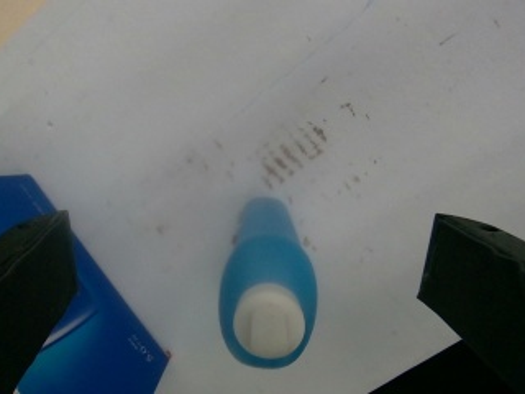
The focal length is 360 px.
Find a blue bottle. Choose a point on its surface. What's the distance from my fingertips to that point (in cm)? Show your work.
Where the fingertips would meet: pixel (240, 220), depth ≈ 11.4 cm
Blue bottle: pixel (266, 284), depth ≈ 17.1 cm
Forward = object depth - fingertip depth = 17.1 - 11.4 = 5.7 cm
Right of the fingertips ≈ 1.7 cm
Down from the fingertips ≈ 3.4 cm
Distance = √(forward² + right² + down²) = √(5.7² + 1.7² + 3.4²) = 6.9 cm
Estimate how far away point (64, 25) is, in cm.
35.1
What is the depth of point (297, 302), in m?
0.168
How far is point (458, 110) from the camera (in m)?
0.313
